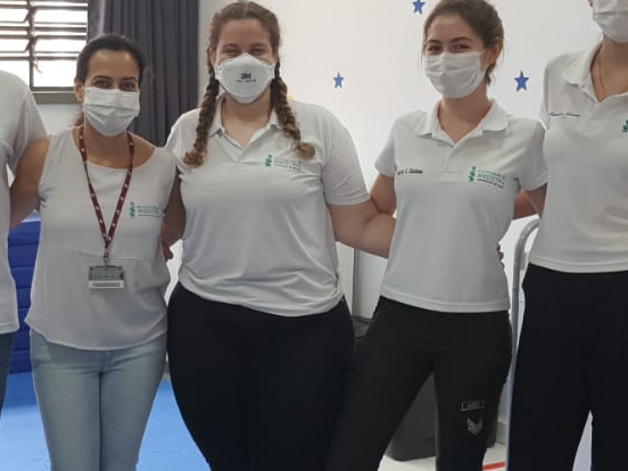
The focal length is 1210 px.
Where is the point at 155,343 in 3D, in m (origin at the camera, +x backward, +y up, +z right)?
(-2.76, -0.25, -0.37)

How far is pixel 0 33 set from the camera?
626 centimetres

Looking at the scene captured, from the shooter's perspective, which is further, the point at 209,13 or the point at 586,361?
the point at 209,13

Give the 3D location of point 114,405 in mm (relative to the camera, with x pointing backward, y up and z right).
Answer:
(-2752, -393, -461)

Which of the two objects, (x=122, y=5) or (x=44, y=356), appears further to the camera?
(x=122, y=5)

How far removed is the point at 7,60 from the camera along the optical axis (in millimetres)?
6290

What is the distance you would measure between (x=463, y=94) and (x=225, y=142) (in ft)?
1.72

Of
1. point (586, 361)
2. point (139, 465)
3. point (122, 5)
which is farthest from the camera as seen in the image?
point (122, 5)

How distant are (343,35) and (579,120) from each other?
3.17 meters

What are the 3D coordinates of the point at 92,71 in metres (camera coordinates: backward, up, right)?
(-2.70, 0.37, -0.50)

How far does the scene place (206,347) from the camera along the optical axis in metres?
2.65

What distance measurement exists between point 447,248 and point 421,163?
20 centimetres

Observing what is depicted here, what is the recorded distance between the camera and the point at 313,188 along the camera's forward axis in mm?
2672

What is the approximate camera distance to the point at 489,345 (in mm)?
2622

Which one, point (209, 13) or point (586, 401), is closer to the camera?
point (586, 401)

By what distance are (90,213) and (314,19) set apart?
3283 mm

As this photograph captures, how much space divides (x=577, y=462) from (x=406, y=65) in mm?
2097

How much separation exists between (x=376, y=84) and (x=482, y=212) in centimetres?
284

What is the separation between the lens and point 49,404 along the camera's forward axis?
2.71 metres

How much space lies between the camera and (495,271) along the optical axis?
265cm

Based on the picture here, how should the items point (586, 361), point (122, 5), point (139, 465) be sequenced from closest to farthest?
point (586, 361) → point (139, 465) → point (122, 5)

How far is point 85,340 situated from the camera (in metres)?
2.67

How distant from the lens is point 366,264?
5.28m
